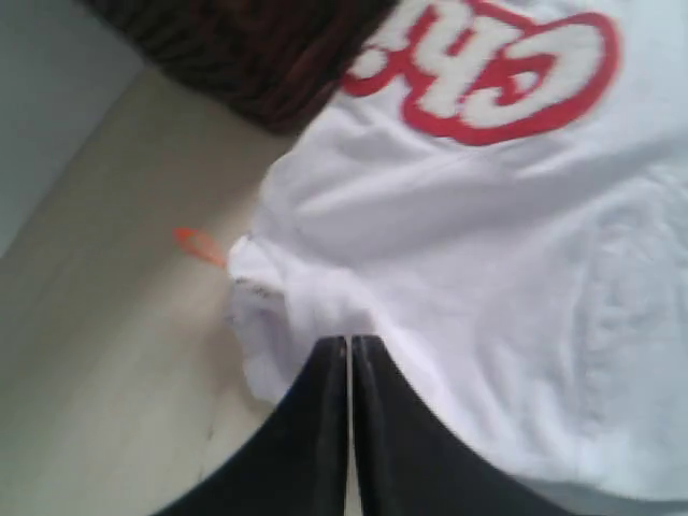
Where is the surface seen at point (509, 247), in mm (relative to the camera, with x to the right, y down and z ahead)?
(76, 6, 242)

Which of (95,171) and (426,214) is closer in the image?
(426,214)

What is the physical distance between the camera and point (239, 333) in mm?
318

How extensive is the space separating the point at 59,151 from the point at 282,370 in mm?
373

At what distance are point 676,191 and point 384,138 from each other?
0.13 m

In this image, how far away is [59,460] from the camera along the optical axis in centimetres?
36.6

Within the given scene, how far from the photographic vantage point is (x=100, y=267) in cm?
43.1

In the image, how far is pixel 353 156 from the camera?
28.6cm

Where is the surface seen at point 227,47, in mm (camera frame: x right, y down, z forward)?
(-67, -109, 311)

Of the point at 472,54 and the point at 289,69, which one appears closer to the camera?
the point at 472,54

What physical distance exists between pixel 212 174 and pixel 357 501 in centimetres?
25.5

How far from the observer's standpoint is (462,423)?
22.0 cm

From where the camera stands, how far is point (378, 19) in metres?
0.37

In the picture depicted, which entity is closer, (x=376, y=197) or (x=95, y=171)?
(x=376, y=197)

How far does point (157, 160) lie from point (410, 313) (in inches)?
11.41

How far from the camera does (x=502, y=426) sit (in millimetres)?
214

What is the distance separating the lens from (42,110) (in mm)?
496

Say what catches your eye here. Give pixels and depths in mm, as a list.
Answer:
- white T-shirt (516, 280): 235 mm
